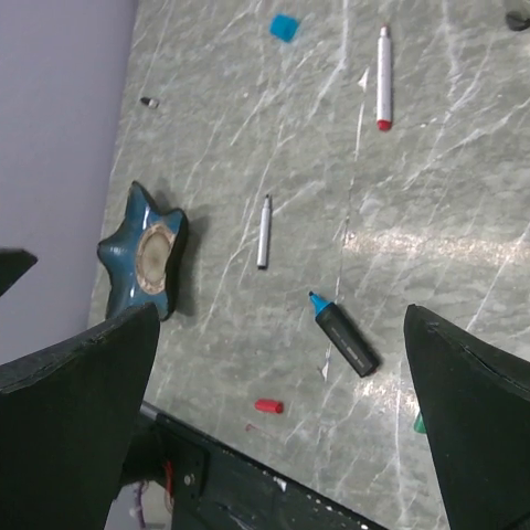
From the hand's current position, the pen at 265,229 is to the left.
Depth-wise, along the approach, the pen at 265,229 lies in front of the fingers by 27.0 centimetres.
